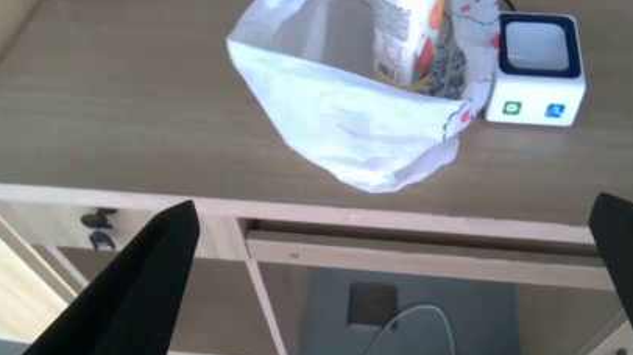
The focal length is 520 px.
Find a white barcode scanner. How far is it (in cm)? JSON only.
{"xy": [540, 84], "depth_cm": 52.2}
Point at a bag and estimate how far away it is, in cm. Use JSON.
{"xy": [373, 131], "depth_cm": 46.8}
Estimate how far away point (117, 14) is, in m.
0.676
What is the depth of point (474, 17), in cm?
54.7
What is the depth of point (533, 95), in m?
0.529
